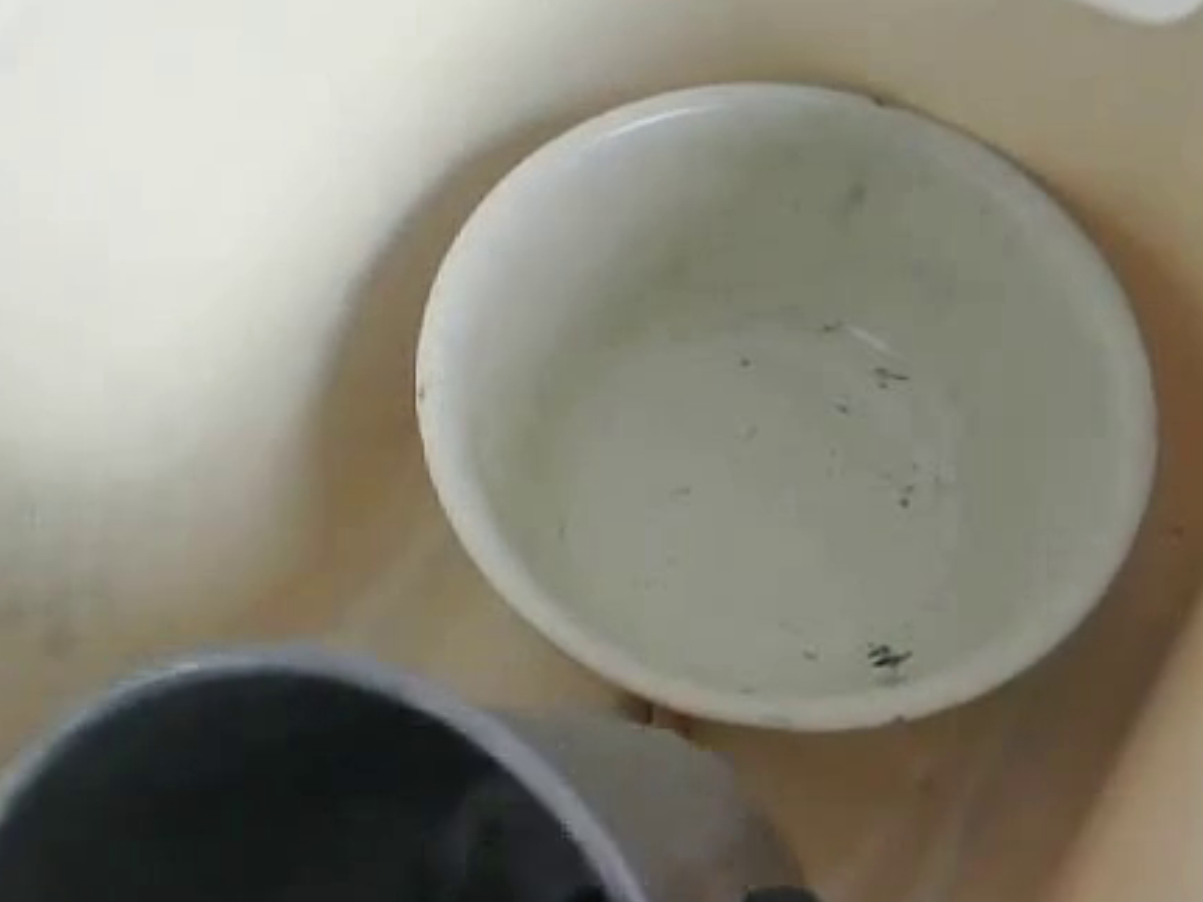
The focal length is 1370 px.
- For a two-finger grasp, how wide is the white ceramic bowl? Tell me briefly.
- Maybe 12.5 centimetres.
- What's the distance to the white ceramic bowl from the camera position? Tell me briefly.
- Approximately 29.1 centimetres.
